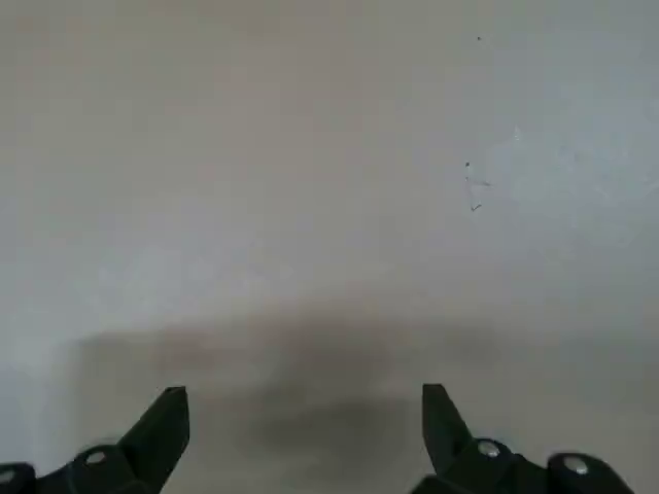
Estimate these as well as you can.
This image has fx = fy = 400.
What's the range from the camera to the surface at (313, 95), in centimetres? Estimated at 28.7 centimetres.
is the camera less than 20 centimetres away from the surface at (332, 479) No.
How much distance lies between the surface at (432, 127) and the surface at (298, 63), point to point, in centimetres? Close to 11.1 centimetres.
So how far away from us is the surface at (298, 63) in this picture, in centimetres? Looks like 29.1 centimetres.
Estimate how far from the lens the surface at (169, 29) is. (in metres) The surface at (169, 29) sits about 0.325 metres away.
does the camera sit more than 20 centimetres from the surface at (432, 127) Yes.
